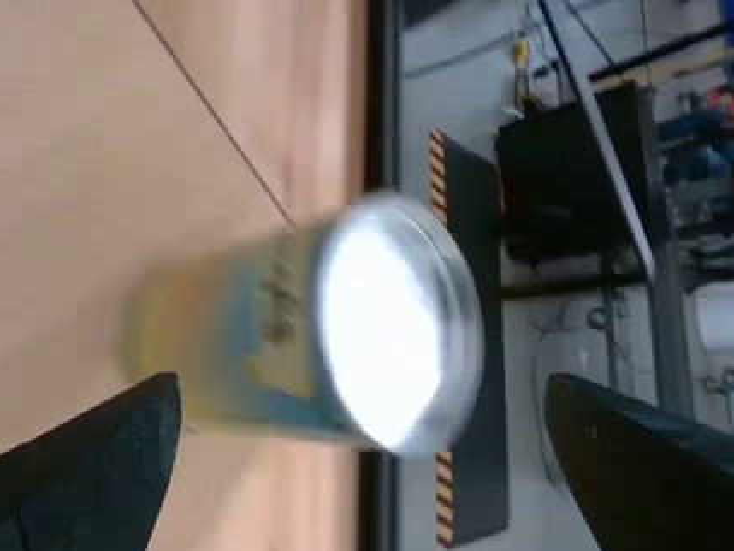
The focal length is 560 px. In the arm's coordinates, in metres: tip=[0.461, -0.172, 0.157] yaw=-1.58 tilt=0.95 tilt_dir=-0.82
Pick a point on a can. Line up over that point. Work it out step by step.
Can: pixel (313, 327)
Spot straight below the gripper: (110, 407)
Error right in the picture ≈ 0.004 m
Error up in the picture ≈ 0.017 m
Picture right, in the arm's axes = (cos(yaw), sin(yaw)) = (cos(-1.58), sin(-1.58)) = (-0.009, -1.000)
Picture up, in the arm's axes = (-sin(yaw), cos(yaw)) = (1.000, -0.009)
Move = error right · picture right + error up · picture up = 0.004 · (-0.009, -1.000) + 0.017 · (1.000, -0.009) = (0.017, -0.004) m
Target = tip + move = (0.461, -0.172) + (0.017, -0.004) = (0.478, -0.176) m
Distance to move = √(0.017² + (-0.004)²) = 0.017 m
Lined up before the move (within 0.02 m)? 0.017 < 0.02, so yes
